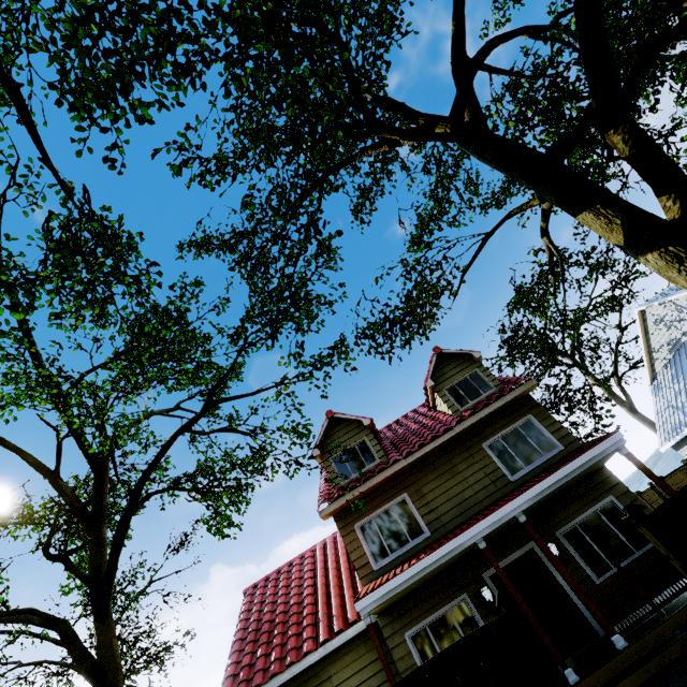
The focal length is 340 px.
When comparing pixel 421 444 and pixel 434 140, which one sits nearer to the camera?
pixel 434 140

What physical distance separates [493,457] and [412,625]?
5293mm

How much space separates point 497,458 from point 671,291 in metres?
18.2

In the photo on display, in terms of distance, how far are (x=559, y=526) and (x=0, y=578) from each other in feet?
48.0

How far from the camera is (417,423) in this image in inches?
559

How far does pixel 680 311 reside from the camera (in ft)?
63.2

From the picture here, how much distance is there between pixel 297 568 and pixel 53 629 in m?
7.61

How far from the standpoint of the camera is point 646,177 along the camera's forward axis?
422 cm

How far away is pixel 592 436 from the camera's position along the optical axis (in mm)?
18812

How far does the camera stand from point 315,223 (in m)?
8.09

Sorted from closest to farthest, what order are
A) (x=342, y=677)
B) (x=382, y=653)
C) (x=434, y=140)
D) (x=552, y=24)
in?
1. (x=434, y=140)
2. (x=382, y=653)
3. (x=342, y=677)
4. (x=552, y=24)

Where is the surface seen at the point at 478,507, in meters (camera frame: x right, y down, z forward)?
(4.13, 5.02, 10.53)

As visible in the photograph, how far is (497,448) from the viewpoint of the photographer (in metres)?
11.4

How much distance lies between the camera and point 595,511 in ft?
31.9

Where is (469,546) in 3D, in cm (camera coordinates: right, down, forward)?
(320, 515, 870)

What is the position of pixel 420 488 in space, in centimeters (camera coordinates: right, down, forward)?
(252, 478, 1128)

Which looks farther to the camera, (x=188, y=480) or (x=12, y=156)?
(x=188, y=480)

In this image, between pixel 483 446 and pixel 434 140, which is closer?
pixel 434 140

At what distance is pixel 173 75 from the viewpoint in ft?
22.6

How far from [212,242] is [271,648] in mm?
14227

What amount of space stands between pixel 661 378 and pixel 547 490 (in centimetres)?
2050

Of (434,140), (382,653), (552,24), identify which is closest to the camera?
(434,140)

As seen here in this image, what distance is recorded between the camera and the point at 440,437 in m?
11.6
